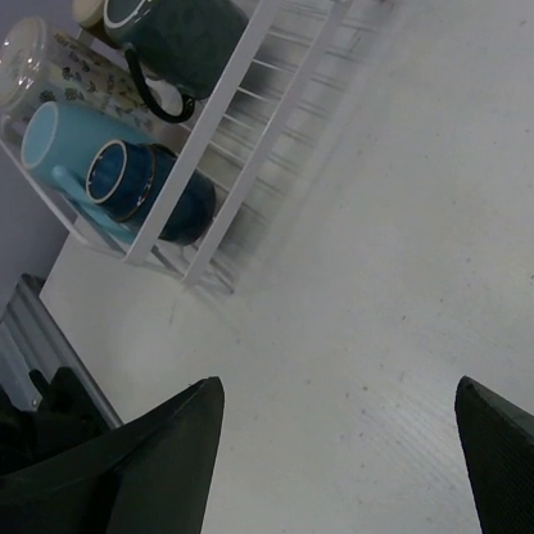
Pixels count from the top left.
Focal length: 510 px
- Suppose someone mistakenly exchanged the positions of the light blue cup and the dark grey mug. Would the dark grey mug end up on the left or right of the light blue cup from this camera's view?
A. left B. right
- A.
- After swapping the light blue cup with the dark grey mug, is the light blue cup on the right or left side of the dark grey mug, as seen by the camera?
A. left B. right
- B.
